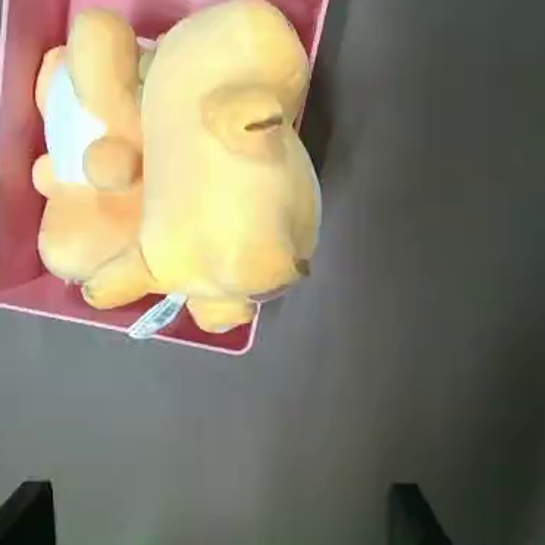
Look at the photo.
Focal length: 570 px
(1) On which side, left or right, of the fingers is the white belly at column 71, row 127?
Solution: left
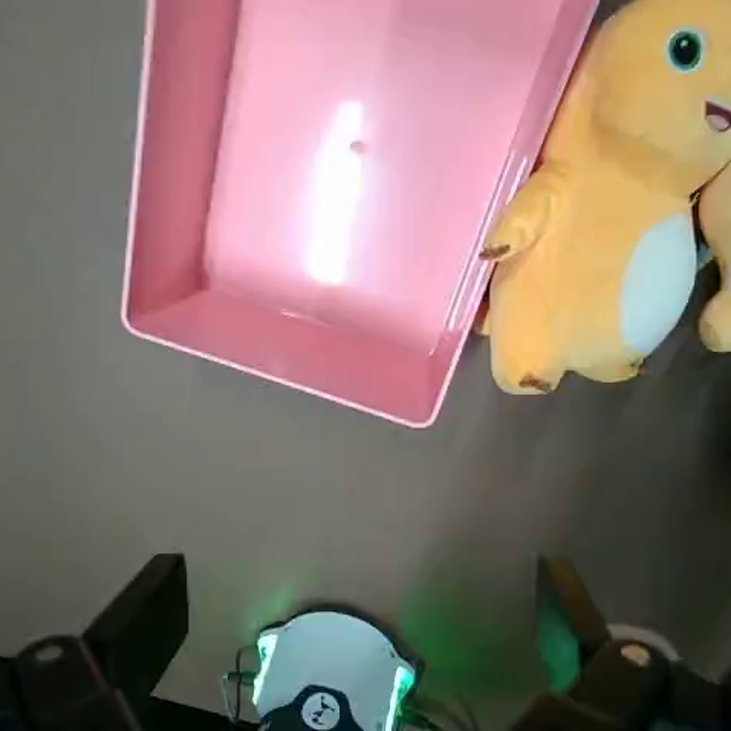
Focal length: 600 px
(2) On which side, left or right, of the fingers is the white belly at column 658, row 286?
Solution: right
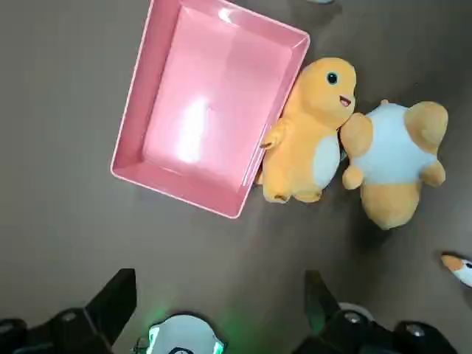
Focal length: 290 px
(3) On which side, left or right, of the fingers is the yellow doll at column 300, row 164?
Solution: right
